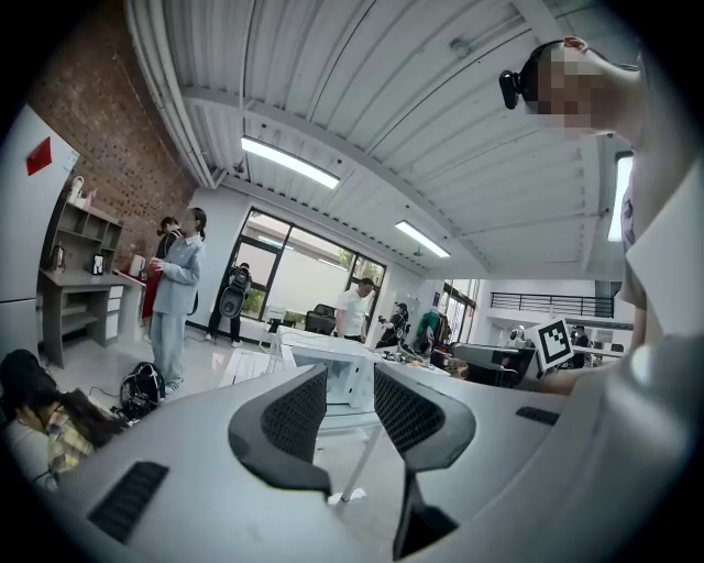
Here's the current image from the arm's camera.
pixel [248, 205] to the microwave located at [314, 353] straight line: 347 centimeters.
pixel [223, 273] camera depth: 269 centimeters.
more remote of pixel [416, 170] and the microwave located at [314, 353]: Pixel [416, 170].
